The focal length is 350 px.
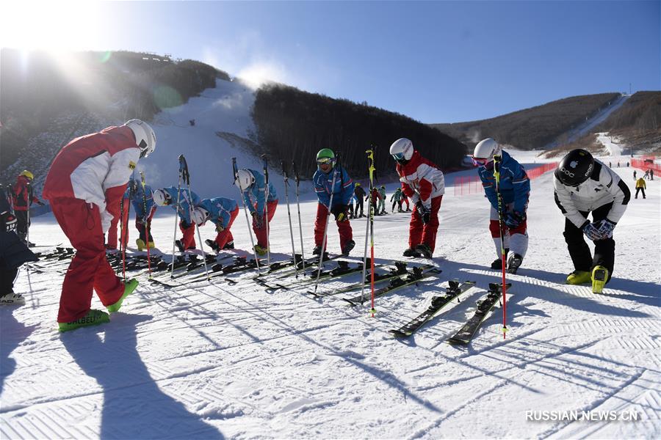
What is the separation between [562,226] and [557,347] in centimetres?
850

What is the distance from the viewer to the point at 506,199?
16.8ft

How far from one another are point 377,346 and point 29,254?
4096 millimetres

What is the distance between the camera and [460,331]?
9.09 ft

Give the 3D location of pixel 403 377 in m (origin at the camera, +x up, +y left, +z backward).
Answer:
(-0.97, -0.45, -2.19)

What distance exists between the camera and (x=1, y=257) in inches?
155

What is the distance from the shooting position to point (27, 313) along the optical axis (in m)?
3.64

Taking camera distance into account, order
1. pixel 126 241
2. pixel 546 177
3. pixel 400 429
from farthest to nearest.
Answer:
pixel 546 177 → pixel 126 241 → pixel 400 429

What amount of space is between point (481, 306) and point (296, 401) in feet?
6.70

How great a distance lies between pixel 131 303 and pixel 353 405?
3.08 m

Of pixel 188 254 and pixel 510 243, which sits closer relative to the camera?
pixel 510 243

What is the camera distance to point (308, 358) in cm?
246

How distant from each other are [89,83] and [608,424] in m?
50.6

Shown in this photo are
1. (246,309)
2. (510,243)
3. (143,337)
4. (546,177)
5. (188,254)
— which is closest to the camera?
(143,337)

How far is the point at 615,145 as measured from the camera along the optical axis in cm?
6806

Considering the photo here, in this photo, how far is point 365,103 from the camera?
61.2m

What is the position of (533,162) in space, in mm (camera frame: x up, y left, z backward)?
(10505, -37002, -64500)

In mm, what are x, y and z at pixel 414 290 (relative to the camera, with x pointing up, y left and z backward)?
(-811, -962, -4051)

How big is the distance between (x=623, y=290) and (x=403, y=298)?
234cm

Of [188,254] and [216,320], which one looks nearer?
[216,320]

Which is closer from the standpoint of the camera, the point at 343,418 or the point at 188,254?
the point at 343,418

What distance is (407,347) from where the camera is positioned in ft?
8.52

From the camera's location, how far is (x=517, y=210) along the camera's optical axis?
4.91 metres
